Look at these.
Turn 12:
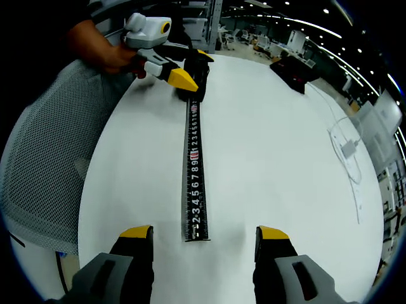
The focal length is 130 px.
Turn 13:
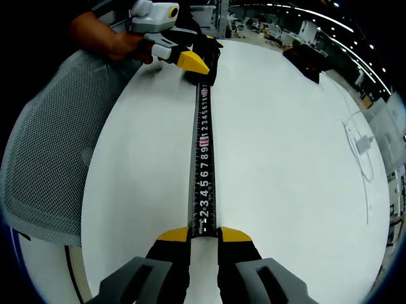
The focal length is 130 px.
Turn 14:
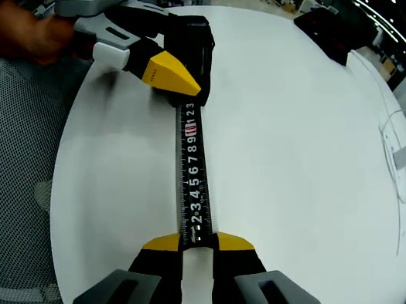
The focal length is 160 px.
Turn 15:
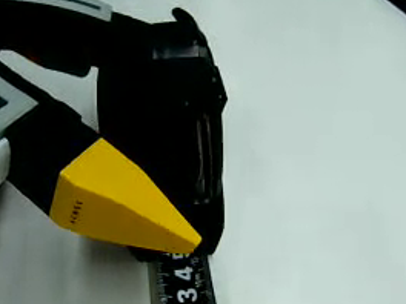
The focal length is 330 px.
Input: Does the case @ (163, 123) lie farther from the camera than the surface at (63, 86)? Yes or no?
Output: No.
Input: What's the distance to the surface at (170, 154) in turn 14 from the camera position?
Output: About 153 mm.
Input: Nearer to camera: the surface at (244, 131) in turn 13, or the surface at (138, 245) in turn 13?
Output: The surface at (138, 245) in turn 13 is closer.
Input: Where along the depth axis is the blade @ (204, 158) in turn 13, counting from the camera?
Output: 134 mm, roughly.
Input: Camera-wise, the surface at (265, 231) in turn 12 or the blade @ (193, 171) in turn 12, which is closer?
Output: The surface at (265, 231) in turn 12 is the nearer one.
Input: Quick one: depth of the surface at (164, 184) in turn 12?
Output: That's 159 mm.
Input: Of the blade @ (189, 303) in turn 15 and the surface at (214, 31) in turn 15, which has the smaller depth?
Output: The blade @ (189, 303) in turn 15 is closest.
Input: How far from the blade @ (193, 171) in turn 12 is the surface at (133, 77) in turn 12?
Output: Just about 371 mm.
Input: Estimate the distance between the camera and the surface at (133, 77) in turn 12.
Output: Looks like 308 mm.
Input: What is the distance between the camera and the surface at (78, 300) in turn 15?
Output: 135 mm or so.
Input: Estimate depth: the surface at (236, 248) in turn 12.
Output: About 128 mm.
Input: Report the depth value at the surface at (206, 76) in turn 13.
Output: Estimated at 200 mm.
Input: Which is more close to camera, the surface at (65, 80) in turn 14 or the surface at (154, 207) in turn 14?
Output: The surface at (154, 207) in turn 14 is nearer.
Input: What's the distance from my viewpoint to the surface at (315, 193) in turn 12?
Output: It's 168 mm away.
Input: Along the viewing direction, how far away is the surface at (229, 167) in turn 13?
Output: That's 153 mm.
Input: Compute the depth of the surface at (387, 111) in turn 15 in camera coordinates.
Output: Looks like 219 mm.
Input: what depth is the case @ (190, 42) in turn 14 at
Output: 128 mm.
